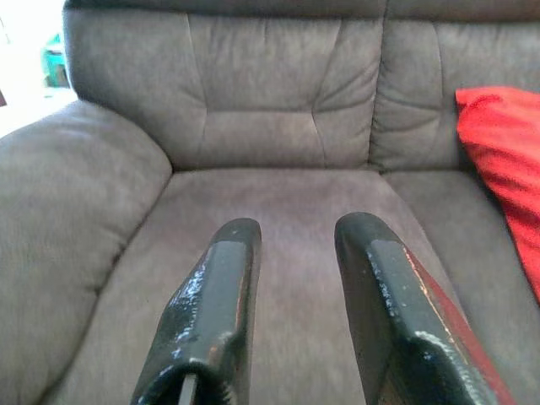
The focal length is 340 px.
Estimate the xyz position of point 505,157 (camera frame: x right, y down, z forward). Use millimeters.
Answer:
(410, -65, 586)

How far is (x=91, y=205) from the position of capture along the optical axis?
1.535 ft

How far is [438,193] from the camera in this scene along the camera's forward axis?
662mm

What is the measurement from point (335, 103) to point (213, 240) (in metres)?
0.707

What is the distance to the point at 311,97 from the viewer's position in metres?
0.724

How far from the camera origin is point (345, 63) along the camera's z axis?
0.723 m

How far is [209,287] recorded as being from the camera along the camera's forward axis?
0.063 m

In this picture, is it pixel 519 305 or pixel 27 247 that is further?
pixel 519 305

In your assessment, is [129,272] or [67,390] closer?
[67,390]

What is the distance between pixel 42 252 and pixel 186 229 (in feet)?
0.641

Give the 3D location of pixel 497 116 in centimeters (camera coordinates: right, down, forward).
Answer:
(44.5, -15.2, 66.1)

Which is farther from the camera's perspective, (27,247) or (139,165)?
(139,165)

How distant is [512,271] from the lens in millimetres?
475

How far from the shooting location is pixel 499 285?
0.461 m

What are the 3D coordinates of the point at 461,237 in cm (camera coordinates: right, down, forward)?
(30.7, 6.8, 54.0)

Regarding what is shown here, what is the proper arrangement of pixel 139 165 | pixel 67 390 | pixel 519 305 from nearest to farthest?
pixel 67 390, pixel 519 305, pixel 139 165

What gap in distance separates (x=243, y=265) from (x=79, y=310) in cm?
38.7

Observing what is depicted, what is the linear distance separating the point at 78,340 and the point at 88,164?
0.266m

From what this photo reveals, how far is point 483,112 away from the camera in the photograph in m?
0.686

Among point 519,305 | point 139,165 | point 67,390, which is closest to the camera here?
point 67,390

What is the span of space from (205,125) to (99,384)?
0.494 m

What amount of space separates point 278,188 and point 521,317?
0.407 m

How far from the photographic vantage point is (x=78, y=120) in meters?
0.632
